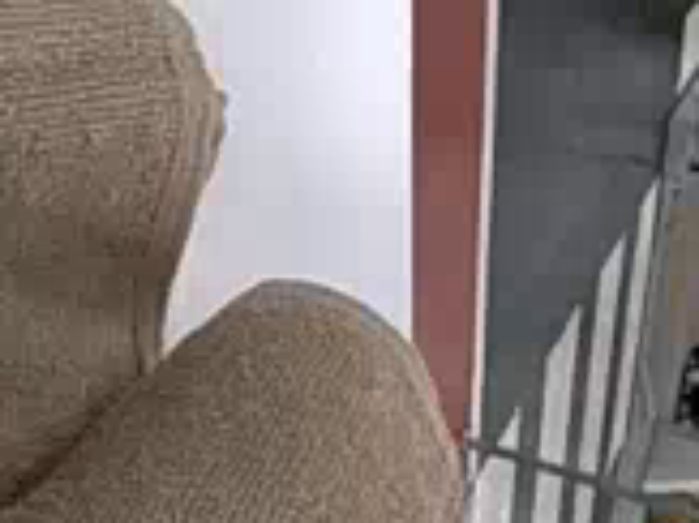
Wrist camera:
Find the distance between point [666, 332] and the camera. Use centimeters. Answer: About 652.9 cm.
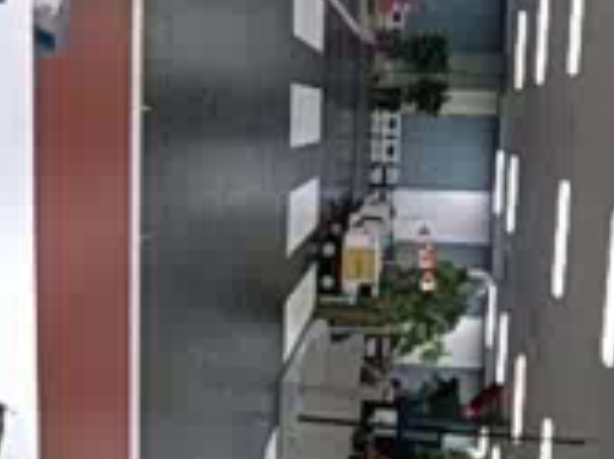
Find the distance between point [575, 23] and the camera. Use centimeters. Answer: About 827.9 cm.
